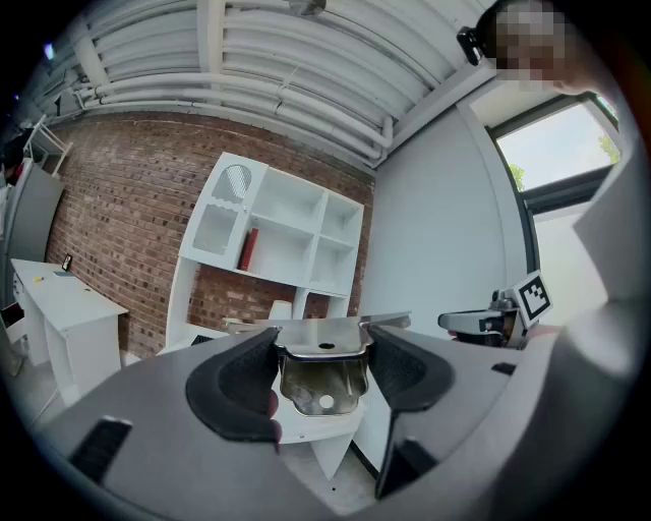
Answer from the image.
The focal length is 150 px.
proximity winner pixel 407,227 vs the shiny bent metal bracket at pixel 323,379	The shiny bent metal bracket at pixel 323,379.
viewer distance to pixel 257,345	6.2 cm.
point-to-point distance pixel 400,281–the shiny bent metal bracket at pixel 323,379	108.8 cm.
